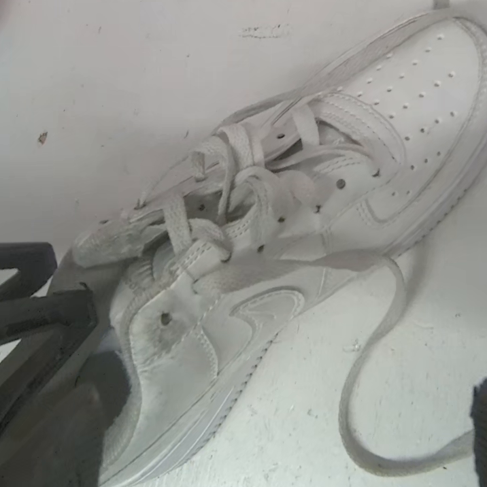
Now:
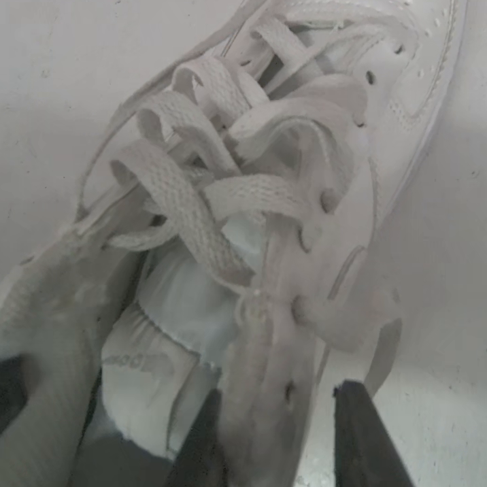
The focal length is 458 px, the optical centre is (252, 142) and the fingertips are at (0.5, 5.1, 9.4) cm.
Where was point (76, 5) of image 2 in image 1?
[159, 60]
